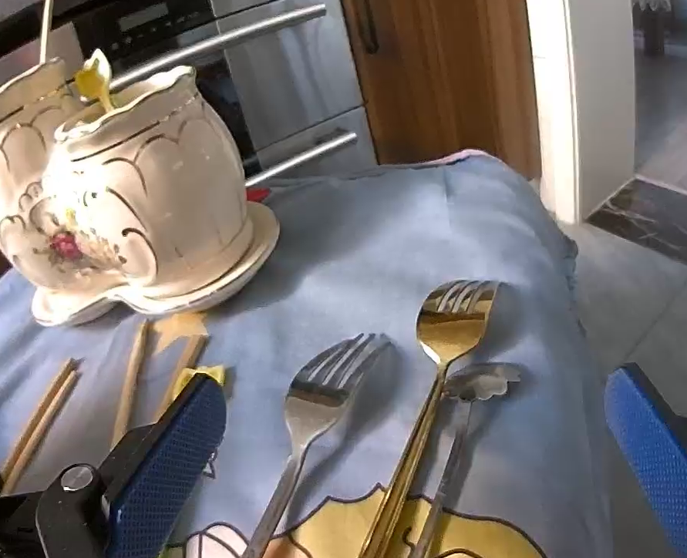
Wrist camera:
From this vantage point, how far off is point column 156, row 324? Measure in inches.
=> It's about 10.1 inches away.
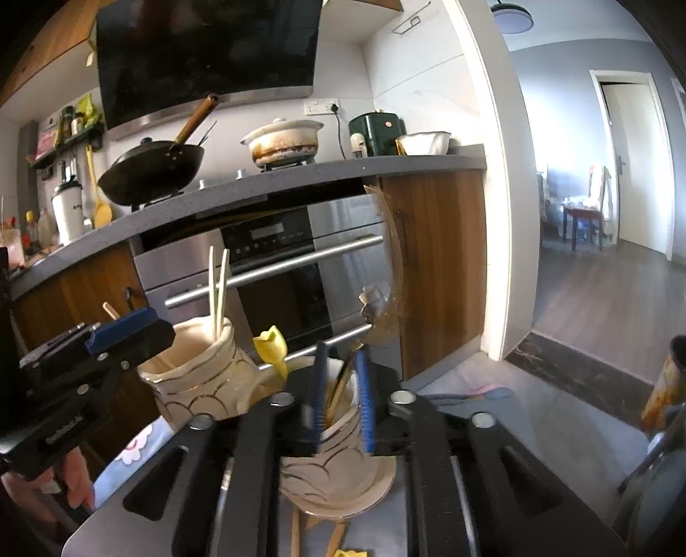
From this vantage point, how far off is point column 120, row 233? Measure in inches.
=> It's about 14.4 inches away.
